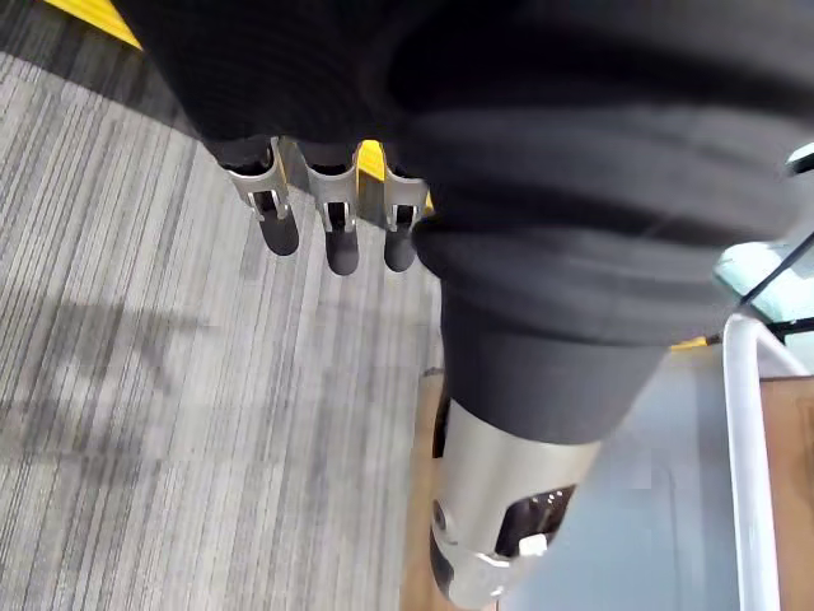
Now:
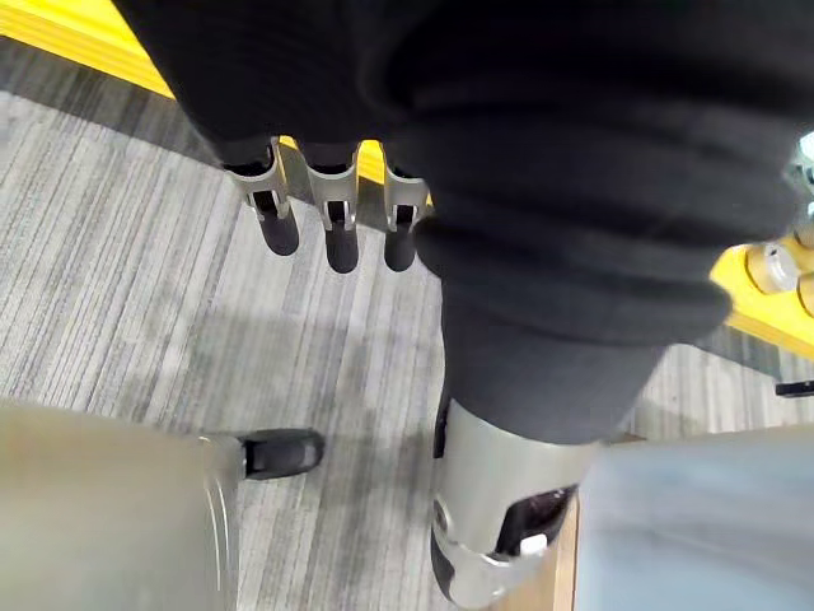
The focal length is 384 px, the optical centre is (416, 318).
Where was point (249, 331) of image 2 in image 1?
[207, 295]
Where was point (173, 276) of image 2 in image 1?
[123, 236]
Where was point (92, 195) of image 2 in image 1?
[23, 141]
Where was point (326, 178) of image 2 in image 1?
on the gripper
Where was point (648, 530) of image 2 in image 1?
hidden
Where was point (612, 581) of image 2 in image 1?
hidden
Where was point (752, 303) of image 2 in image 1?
hidden
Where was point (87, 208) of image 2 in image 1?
[18, 155]
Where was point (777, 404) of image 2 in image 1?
hidden
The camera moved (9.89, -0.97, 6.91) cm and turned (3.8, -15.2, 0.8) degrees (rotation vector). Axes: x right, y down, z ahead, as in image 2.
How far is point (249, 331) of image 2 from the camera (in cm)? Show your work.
Same point in image 1: (207, 295)
Lens distortion: small
With the camera's turn undone = (207, 295) rotated by (-3.8, 15.2, -0.8) degrees = (325, 324)
Parallax in x = 325 − 249 = 76 px
Pixels from centre = 325 − 416 = -91 px
Depth = (focal length × move right − pixels from centre × move ahead) / parallax = (384 × 9.89 − (-91) × 6.91) / 76 = (3797.76 − (-628.81)) / 76 = 4426.57 / 76 = 58.2 cm
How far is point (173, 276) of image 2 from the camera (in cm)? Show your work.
Same point in image 1: (123, 236)
Lens distortion: small
With the camera's turn undone = (123, 236) rotated by (-3.8, 15.2, -0.8) degrees = (261, 275)
Parallax in x = 261 − 173 = 88 px
Pixels from centre = 261 − 416 = -155 px
Depth = (focal length × move right − pixels from centre × move ahead) / parallax = (384 × 9.89 − (-155) × 6.91) / 88 = (3797.76 − (-1071.05)) / 88 = 4868.81 / 88 = 55.3 cm
